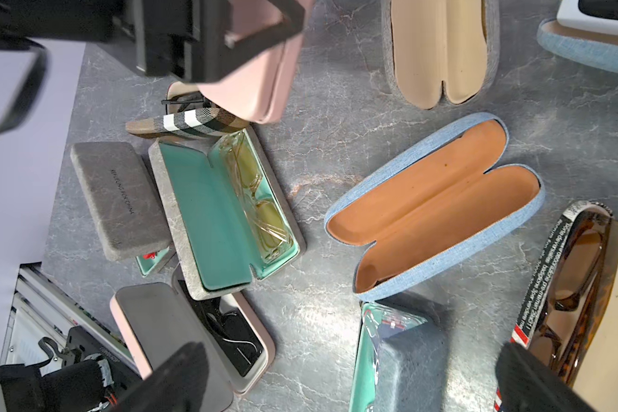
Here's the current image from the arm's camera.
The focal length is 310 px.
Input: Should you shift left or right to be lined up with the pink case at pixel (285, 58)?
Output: Left.
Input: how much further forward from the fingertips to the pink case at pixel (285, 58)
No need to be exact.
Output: Approximately 14 centimeters.
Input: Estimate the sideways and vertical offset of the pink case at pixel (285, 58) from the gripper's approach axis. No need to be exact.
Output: Left 4 centimeters, up 7 centimeters.
